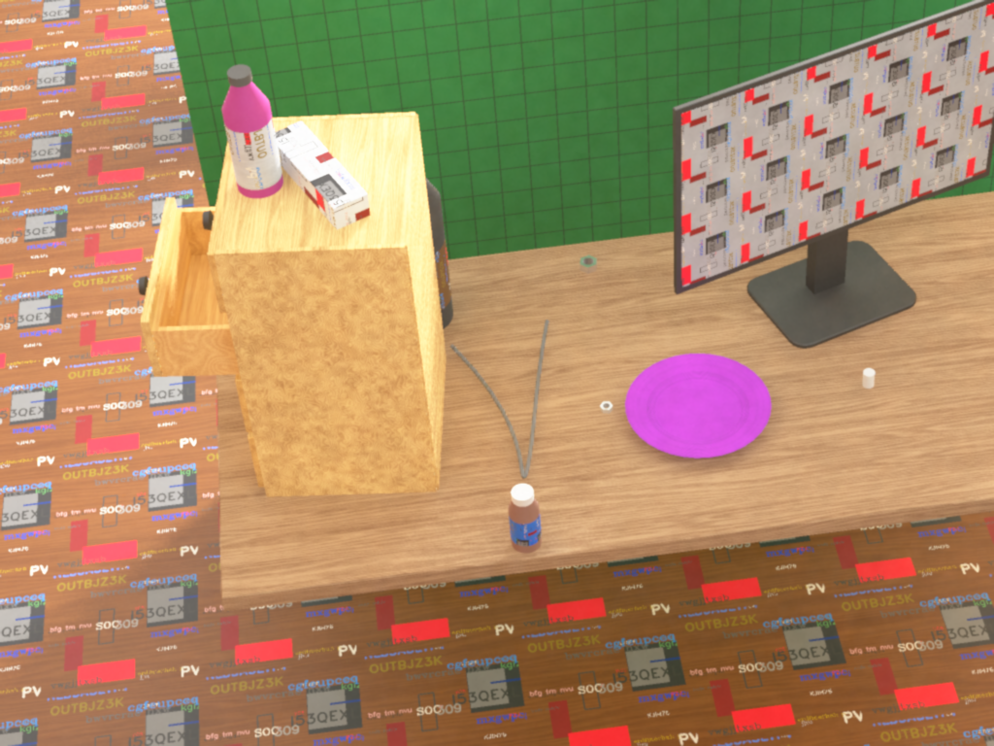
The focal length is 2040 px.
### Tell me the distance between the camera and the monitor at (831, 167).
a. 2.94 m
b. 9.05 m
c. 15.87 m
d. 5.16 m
a

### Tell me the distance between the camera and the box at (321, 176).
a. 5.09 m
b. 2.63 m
b

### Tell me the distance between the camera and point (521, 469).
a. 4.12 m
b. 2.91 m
b

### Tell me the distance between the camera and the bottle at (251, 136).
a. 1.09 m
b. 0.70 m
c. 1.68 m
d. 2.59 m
d

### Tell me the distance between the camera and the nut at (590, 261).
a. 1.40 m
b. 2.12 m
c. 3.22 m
c

